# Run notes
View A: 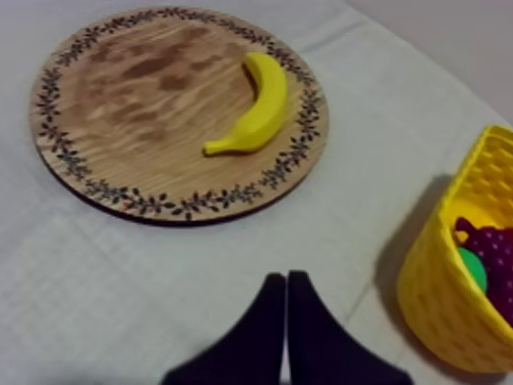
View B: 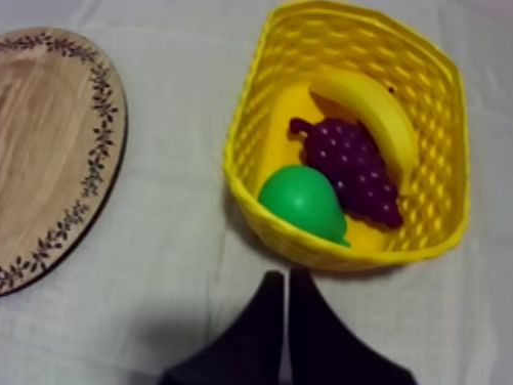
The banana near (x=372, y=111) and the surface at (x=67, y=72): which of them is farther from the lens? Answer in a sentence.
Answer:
Comparing the surface at (x=67, y=72) and the banana near (x=372, y=111), the more distant object is the surface at (x=67, y=72).
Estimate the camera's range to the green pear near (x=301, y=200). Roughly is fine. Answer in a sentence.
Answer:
The estimated depth of the green pear near (x=301, y=200) from the camera is 11 inches.
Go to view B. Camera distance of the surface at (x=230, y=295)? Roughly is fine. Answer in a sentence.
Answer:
The photo places the surface at (x=230, y=295) at a depth of 12 inches.
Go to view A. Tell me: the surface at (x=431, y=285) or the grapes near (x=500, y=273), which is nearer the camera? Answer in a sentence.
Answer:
The surface at (x=431, y=285) and the grapes near (x=500, y=273) differ in depth, and the closer of them is the surface at (x=431, y=285).
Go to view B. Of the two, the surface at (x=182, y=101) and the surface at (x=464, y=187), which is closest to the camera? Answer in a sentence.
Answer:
The nearer to the camera, of the surface at (x=182, y=101) and the surface at (x=464, y=187), is the surface at (x=464, y=187).
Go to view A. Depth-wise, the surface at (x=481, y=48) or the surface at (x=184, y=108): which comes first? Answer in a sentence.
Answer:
Between the surface at (x=481, y=48) and the surface at (x=184, y=108), the lens is nearest to the surface at (x=184, y=108).
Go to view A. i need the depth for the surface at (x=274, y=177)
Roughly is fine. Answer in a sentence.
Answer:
The surface at (x=274, y=177) has a depth from the camera of 13 inches.
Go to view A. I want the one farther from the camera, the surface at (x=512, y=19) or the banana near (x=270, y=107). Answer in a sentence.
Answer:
Comparing how far the surface at (x=512, y=19) and the banana near (x=270, y=107) are from the camera, the farther is the surface at (x=512, y=19).
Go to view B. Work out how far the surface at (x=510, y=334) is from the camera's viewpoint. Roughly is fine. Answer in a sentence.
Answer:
The distance from the camera to the surface at (x=510, y=334) is 12 inches.
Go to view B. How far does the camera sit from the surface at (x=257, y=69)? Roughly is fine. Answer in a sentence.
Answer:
The surface at (x=257, y=69) lies at roughly 11 inches from the camera.
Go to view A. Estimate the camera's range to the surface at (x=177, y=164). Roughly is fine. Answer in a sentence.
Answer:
Judging by eye, the surface at (x=177, y=164) is 13 inches from the camera.
